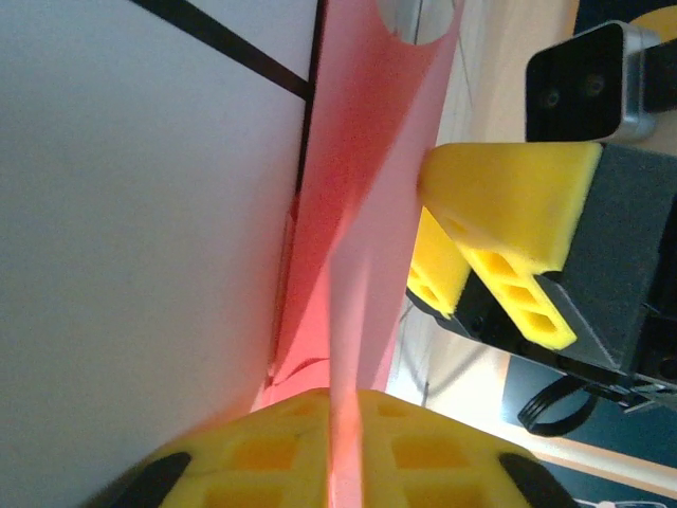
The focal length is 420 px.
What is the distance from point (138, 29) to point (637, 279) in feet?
0.384

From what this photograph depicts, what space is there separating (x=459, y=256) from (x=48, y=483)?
138mm

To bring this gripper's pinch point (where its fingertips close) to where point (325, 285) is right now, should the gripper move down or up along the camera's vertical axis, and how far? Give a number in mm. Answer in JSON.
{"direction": "up", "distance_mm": 28}

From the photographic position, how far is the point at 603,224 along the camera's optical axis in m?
0.097

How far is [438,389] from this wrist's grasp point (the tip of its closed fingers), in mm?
619

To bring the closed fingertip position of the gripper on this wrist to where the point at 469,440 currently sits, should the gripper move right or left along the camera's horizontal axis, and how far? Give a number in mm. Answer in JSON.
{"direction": "right", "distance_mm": 20}

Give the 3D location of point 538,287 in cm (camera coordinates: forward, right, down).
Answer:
(10.0, 4.9, 0.7)

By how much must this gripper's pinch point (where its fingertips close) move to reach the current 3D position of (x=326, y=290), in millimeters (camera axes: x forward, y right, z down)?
(4, -4, -26)

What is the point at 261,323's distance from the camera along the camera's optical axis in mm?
92

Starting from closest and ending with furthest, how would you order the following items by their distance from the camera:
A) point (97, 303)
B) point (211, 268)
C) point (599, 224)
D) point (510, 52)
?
point (97, 303) < point (211, 268) < point (599, 224) < point (510, 52)

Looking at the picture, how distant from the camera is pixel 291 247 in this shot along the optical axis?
0.099 meters

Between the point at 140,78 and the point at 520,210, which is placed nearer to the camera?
the point at 140,78

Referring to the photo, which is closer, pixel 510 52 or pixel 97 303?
pixel 97 303

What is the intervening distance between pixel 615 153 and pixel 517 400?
24.28 inches

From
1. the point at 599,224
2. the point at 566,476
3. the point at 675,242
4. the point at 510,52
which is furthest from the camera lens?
the point at 566,476

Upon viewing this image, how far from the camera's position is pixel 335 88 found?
3.93 inches

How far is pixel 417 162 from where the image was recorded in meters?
0.112

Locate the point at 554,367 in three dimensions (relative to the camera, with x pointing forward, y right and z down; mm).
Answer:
(140, 74, 38)

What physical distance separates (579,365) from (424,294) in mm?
57

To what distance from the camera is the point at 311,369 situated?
0.102 meters

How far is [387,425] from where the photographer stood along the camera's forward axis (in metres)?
0.073

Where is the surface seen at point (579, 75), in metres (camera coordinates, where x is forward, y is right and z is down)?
(0.163, 0.096, -0.071)

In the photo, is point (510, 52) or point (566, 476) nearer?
point (510, 52)

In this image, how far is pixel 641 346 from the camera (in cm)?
12.3

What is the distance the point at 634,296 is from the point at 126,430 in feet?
0.374

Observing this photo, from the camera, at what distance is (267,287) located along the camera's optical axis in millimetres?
92

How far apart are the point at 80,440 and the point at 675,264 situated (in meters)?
0.147
